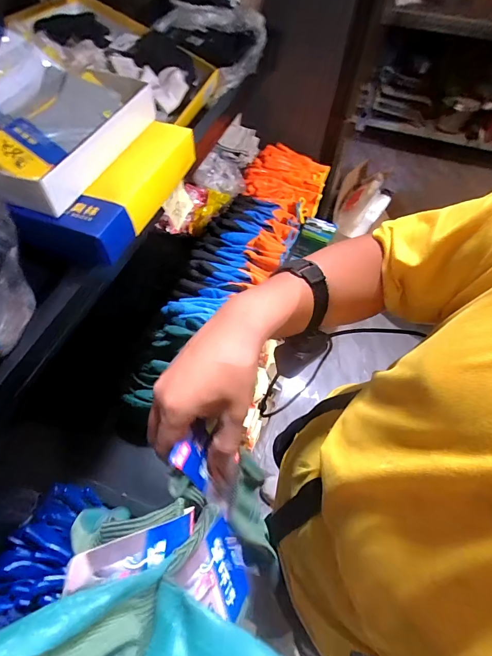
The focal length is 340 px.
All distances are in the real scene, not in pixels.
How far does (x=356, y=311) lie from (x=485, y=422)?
183mm

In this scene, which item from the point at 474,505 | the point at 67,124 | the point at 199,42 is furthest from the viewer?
the point at 199,42

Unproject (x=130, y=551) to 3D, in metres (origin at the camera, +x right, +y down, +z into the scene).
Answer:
(-0.066, 0.128, 0.198)

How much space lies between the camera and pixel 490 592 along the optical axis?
209mm

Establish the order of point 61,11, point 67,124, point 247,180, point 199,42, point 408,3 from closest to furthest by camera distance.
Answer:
point 67,124 < point 61,11 < point 199,42 < point 247,180 < point 408,3

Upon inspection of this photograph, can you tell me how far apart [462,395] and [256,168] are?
3.364 ft

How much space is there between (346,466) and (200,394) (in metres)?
0.168

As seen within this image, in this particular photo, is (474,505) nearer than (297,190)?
Yes

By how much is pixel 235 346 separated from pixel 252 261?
69.7 centimetres

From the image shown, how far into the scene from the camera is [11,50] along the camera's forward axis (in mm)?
483

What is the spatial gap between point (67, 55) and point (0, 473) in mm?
797

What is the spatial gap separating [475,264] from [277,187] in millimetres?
895

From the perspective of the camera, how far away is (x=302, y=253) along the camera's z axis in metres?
1.321

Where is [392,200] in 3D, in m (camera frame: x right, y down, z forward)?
(0.755, -0.661, 1.793)

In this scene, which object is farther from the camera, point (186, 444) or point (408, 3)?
point (408, 3)

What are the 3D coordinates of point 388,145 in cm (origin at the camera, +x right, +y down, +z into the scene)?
(101.1, -129.3, 244.3)

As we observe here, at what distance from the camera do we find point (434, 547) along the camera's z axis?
0.801 feet

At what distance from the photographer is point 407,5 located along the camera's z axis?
2.009 metres

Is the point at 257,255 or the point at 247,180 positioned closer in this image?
the point at 257,255

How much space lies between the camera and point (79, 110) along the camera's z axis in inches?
21.42

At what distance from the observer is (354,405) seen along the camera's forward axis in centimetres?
38.7

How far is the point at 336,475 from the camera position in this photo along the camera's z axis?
0.336 m

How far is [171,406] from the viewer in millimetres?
259
